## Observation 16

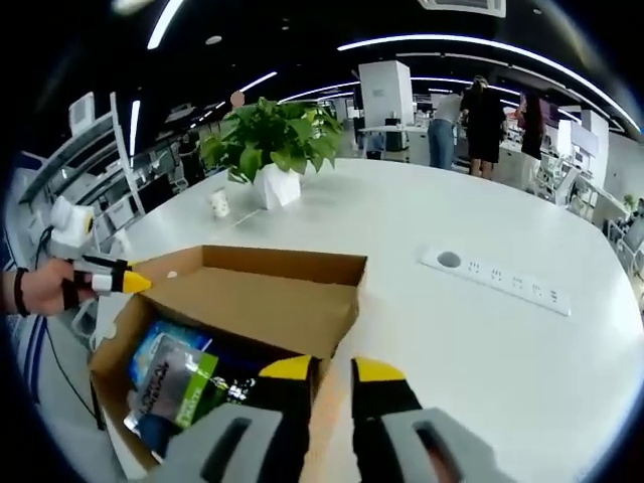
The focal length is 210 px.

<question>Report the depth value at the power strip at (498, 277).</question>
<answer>259 millimetres</answer>
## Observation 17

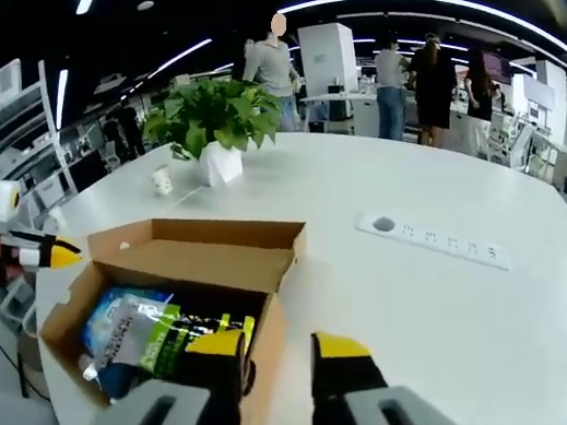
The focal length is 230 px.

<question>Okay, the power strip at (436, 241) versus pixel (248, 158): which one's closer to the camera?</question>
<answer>the power strip at (436, 241)</answer>
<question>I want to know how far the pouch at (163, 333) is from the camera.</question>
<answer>169 millimetres</answer>
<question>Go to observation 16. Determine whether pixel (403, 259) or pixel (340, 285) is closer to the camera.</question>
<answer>pixel (340, 285)</answer>
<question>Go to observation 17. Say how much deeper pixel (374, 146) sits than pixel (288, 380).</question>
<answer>583 millimetres</answer>
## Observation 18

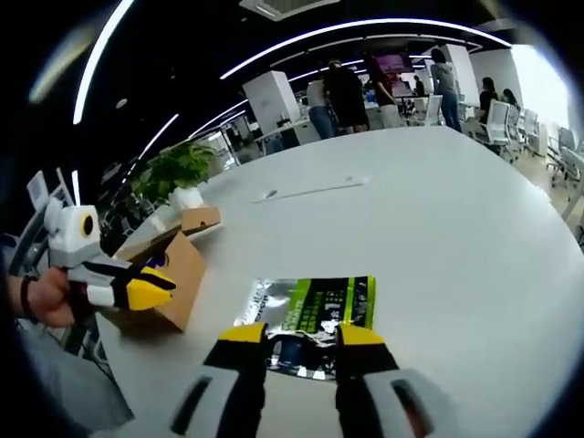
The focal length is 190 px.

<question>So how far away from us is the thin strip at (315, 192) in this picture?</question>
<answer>432 millimetres</answer>
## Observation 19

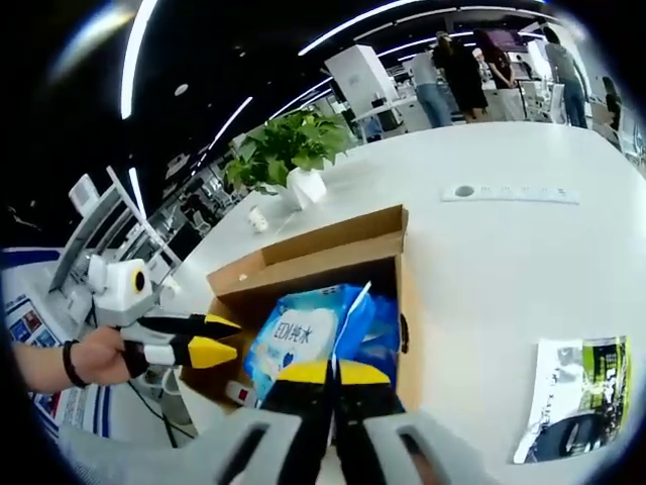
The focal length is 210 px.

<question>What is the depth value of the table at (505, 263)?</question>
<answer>202 millimetres</answer>
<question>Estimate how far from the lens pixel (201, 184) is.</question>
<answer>4836 millimetres</answer>
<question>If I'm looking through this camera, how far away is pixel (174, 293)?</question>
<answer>839 millimetres</answer>
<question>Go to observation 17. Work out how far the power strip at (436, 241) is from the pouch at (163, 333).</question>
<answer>400 millimetres</answer>
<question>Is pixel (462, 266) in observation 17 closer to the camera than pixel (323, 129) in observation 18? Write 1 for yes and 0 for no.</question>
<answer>1</answer>
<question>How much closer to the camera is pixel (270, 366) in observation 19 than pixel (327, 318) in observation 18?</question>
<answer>26 millimetres</answer>
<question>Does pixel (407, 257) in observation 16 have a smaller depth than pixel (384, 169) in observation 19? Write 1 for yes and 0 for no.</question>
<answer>1</answer>
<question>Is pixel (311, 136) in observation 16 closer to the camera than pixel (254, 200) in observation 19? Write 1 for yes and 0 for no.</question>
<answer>1</answer>
